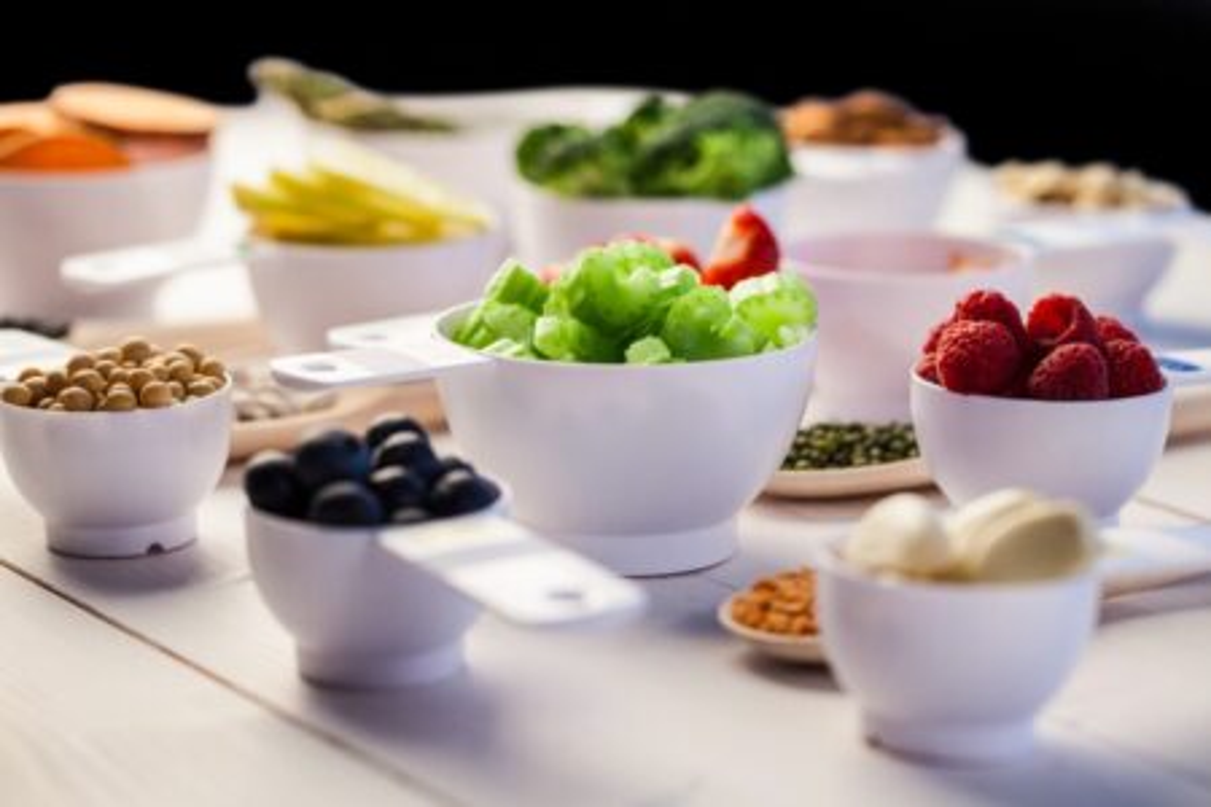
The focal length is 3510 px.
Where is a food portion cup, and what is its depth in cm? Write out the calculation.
Location: (601, 434)
Edges: (273, 364), (773, 472)
Span in the image = sqrt((773 - 273)^2 + (472 - 364)^2) = 512 px
Real span ≈ 13.9 cm
Depth = focal length * real span / span in the image = 3510 * 13.9 / 512 = 95.3 cm
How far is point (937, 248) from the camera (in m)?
1.173
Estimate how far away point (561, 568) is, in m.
0.813
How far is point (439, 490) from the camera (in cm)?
86.2
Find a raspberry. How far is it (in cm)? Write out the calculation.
Location: (1069, 375)
Edges: (1026, 383), (1107, 369)
Span in the image = sqrt((1107 - 1026)^2 + (383 - 369)^2) = 82 px
Real span ≈ 2.2 cm
Depth = focal length * real span / span in the image = 3510 * 2.2 / 82 = 94.2 cm
